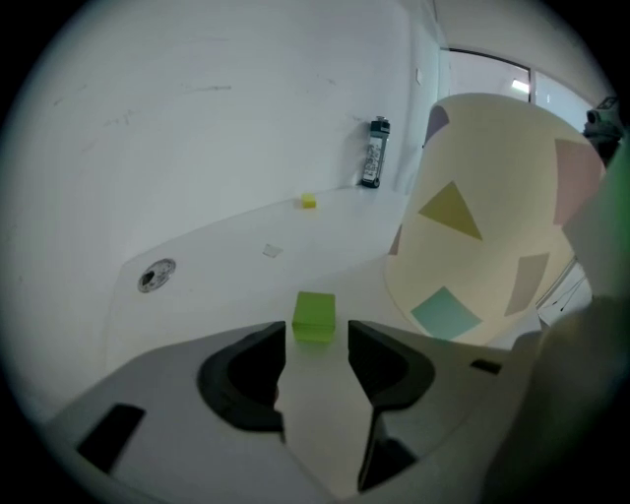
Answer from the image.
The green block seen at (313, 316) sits 0.108 metres from the camera.
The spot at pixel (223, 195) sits 0.252 metres from the camera.
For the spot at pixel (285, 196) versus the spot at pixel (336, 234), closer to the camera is the spot at pixel (336, 234).
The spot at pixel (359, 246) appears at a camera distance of 0.233 metres.
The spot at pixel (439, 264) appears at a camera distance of 0.097 metres.
